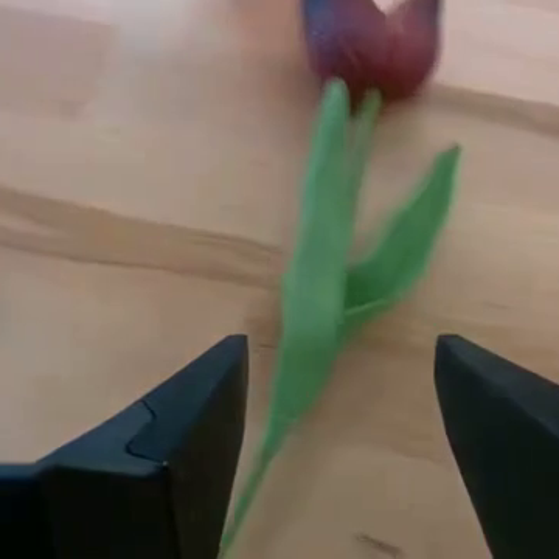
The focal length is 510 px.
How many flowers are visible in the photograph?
There is one flower visible.
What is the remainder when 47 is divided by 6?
The remainder is 5.
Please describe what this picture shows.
The picture shows a dark reddish-purple flower with a green stem and green leaves lying on a light wooden surface, with two black gripper fingers at the lower edge.
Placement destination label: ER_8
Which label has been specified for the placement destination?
The specified placement destination label is ER_8.
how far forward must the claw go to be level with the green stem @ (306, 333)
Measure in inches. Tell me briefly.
About 1.4 inches along the axis.
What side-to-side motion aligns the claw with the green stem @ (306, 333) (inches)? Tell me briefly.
Roughly 0.4 inches to the left for the green stem @ (306, 333).
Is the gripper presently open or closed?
It is open.
